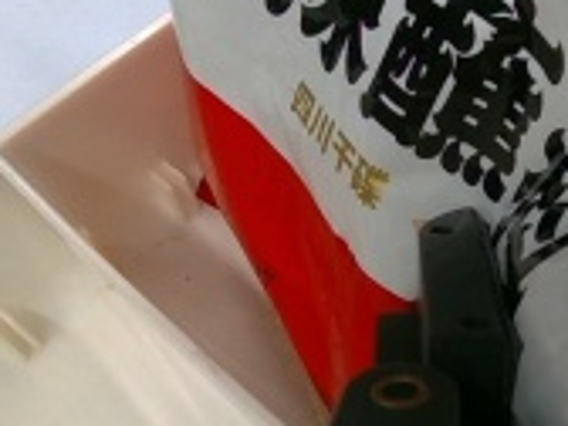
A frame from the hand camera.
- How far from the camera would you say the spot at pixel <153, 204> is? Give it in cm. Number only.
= 19
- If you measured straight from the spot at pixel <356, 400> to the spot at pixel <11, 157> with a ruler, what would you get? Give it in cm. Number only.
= 11
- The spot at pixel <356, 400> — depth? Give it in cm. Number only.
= 7
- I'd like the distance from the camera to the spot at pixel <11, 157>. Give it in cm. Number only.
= 16
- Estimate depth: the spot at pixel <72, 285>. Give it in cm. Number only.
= 19
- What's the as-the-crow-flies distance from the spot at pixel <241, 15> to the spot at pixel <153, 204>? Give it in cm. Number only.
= 9
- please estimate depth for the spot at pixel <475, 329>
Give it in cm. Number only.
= 8
